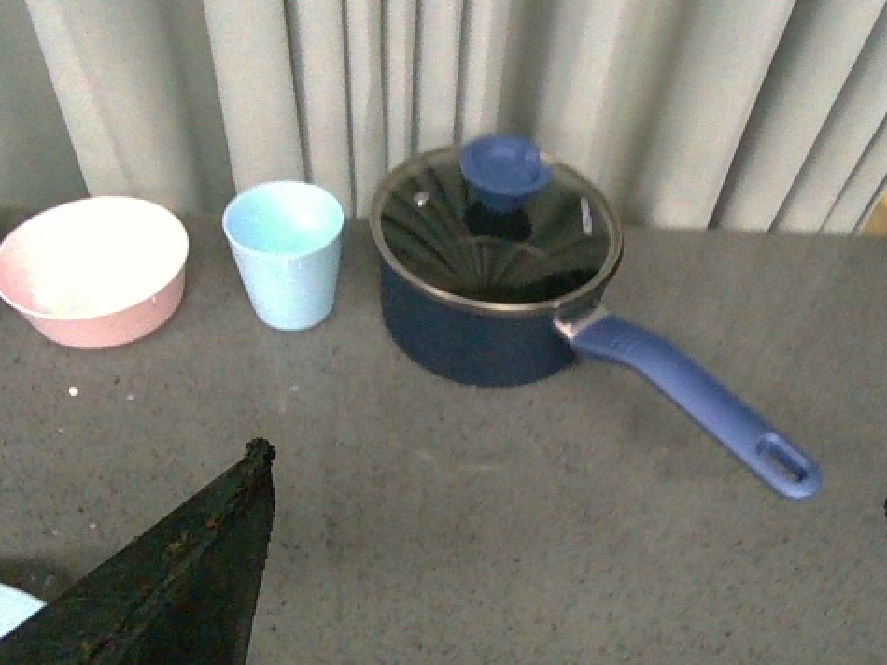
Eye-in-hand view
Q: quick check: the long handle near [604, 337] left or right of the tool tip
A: right
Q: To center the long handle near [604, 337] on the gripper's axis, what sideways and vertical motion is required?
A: right by 0.047 m, then down by 0.167 m
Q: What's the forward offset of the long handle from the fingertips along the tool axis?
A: 0.301 m
